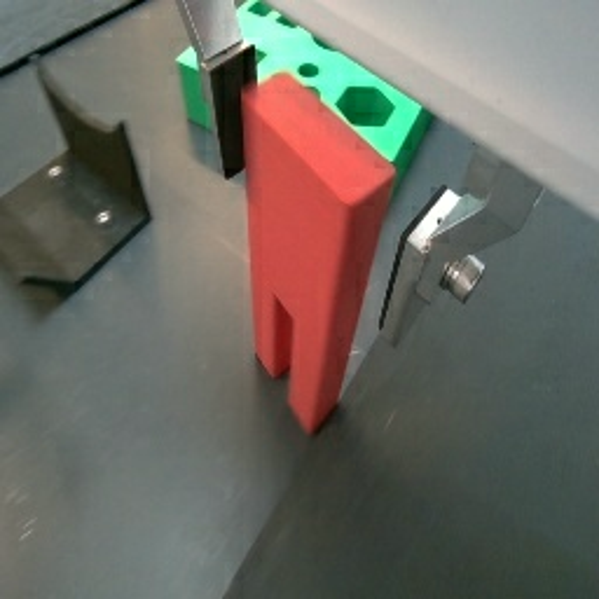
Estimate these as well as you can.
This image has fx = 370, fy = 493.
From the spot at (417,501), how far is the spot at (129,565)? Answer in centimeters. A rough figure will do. 16 centimeters
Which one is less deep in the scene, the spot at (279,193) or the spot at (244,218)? The spot at (279,193)
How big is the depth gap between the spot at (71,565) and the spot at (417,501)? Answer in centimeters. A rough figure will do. 5 centimeters
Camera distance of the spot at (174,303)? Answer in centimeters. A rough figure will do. 29 centimeters
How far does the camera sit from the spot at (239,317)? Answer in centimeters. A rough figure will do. 28 centimeters
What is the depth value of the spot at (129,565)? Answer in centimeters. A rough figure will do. 20 centimeters
